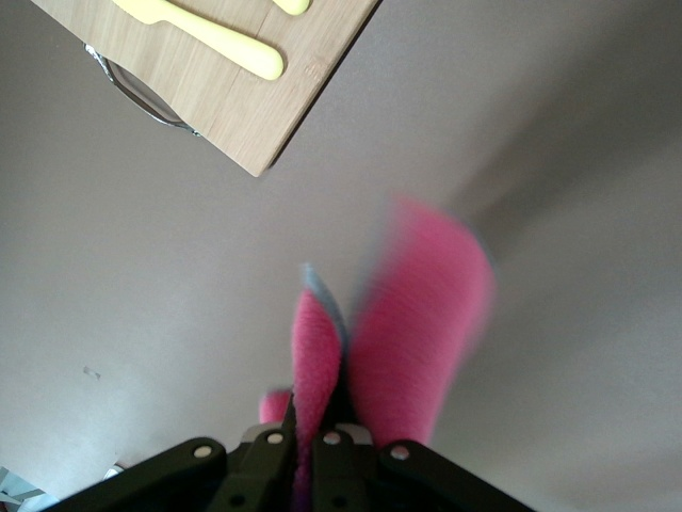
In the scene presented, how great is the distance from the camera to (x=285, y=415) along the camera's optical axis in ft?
0.44

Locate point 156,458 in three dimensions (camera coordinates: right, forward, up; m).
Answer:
(-0.049, 0.108, -0.053)

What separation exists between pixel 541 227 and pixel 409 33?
174 mm

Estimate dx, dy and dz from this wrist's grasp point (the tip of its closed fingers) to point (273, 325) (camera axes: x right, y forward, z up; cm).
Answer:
(-6.9, 30.2, -1.7)

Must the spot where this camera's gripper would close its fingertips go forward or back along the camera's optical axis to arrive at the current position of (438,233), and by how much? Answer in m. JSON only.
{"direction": "forward", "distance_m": 0.032}

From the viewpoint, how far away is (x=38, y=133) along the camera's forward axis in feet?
1.33

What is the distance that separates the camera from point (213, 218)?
15.93 inches

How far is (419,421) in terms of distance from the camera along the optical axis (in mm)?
140

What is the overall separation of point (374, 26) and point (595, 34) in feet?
0.45

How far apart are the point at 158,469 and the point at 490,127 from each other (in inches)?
11.10

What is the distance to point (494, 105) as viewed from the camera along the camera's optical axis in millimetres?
283

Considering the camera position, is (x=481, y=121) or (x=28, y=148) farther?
(x=28, y=148)

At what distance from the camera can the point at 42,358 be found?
0.67m

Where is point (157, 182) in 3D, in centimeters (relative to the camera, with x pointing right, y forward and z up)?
(-18.1, 39.9, 7.3)

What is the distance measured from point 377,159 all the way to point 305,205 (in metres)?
0.08

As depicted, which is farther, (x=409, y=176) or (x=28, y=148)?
(x=28, y=148)

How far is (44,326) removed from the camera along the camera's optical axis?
1.994ft

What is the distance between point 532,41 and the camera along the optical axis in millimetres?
257

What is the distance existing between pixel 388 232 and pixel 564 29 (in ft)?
0.61

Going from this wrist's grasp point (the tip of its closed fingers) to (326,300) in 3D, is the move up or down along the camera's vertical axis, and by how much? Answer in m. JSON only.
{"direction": "up", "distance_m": 0.044}

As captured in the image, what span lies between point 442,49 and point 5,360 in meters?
0.84

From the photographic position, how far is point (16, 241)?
0.51 meters

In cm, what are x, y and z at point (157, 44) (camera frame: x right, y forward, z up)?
(-14.0, 30.8, 16.1)

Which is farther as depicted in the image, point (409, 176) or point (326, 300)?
point (409, 176)

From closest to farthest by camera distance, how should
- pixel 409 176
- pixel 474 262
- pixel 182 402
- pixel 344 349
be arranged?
pixel 344 349, pixel 474 262, pixel 409 176, pixel 182 402

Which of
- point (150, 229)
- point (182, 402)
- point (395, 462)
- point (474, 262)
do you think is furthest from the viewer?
point (182, 402)

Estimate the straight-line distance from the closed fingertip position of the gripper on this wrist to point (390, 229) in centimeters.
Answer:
21.7
